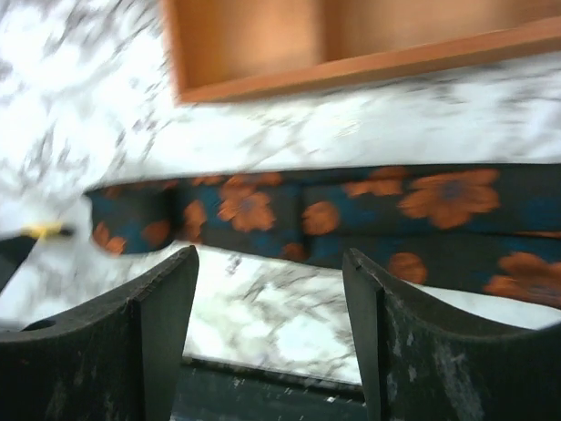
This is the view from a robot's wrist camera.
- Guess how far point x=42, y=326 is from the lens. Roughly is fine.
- 7 centimetres.
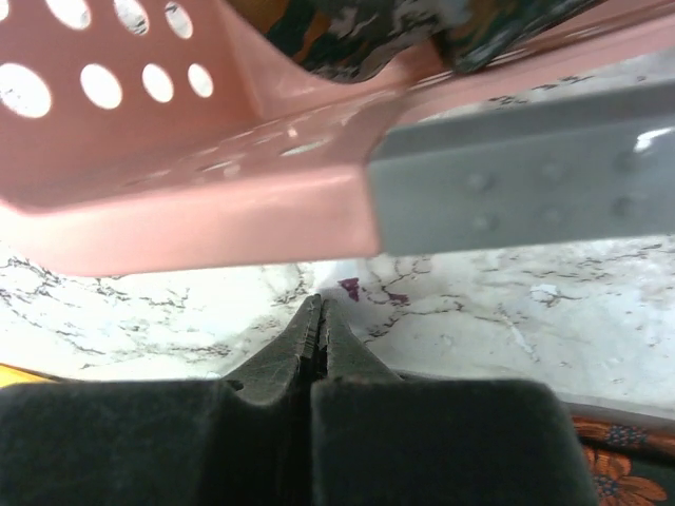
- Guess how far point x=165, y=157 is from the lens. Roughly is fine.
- 8 centimetres.
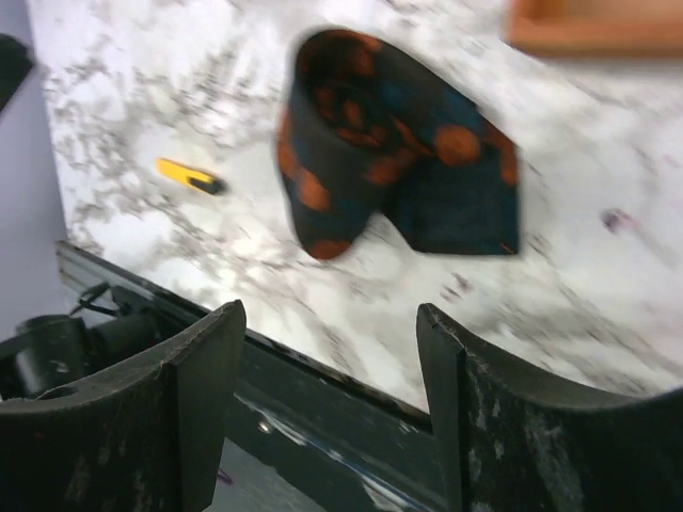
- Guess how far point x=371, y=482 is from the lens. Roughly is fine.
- 31 centimetres.
